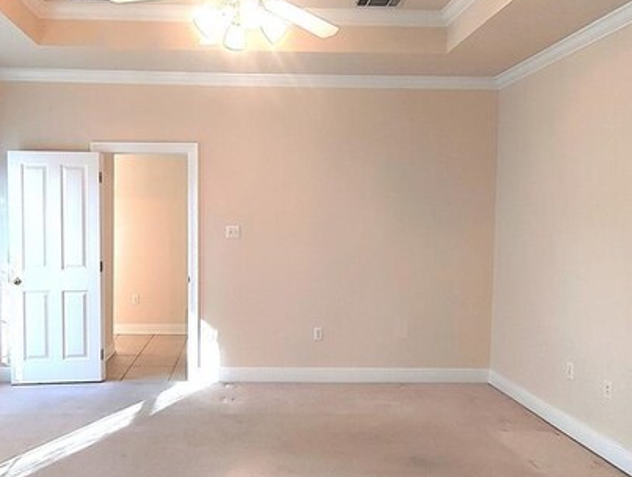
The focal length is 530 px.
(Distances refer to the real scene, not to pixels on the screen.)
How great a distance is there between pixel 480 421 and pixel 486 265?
1.49 m

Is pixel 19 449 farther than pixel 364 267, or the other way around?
pixel 364 267

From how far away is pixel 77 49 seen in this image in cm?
379

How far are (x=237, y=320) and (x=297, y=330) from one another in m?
0.54

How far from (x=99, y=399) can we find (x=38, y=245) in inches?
55.9

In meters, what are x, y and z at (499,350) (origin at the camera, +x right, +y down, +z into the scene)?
(1.58, 0.98, 4.85)

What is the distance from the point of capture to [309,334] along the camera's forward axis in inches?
188

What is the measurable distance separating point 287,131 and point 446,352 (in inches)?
96.2

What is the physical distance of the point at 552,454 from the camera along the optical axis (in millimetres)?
3505

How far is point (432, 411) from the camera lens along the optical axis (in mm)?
4155

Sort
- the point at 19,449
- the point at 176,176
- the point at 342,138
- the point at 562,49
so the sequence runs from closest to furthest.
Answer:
the point at 19,449, the point at 562,49, the point at 342,138, the point at 176,176

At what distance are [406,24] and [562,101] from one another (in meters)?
1.24

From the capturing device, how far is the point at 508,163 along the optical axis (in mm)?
4738

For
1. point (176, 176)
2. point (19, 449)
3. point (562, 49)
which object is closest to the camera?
point (19, 449)

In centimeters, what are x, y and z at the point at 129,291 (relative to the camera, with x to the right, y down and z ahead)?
(-240, 67, 656)

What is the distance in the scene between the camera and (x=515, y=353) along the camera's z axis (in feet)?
15.1

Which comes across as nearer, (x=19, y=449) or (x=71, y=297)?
(x=19, y=449)

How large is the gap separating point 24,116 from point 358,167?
9.76 ft

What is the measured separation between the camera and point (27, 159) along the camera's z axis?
4263 mm

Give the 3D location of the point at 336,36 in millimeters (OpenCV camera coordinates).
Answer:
(141, -1511, 3983)

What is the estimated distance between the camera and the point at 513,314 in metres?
4.63

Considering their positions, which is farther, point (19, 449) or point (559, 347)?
point (559, 347)

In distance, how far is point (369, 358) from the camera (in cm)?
485
